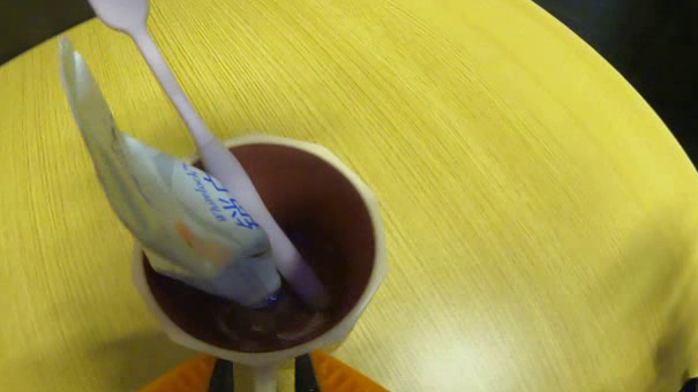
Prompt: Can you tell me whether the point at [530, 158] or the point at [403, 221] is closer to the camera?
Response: point at [403, 221]

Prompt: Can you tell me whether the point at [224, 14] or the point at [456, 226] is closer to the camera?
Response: point at [456, 226]

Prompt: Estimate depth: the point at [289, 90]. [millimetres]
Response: 264

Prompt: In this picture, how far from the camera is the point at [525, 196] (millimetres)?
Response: 261

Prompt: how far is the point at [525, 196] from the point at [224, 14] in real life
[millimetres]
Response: 312

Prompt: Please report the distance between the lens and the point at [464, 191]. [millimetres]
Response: 252

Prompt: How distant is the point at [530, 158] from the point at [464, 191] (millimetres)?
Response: 78

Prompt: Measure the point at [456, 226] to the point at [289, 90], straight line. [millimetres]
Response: 163

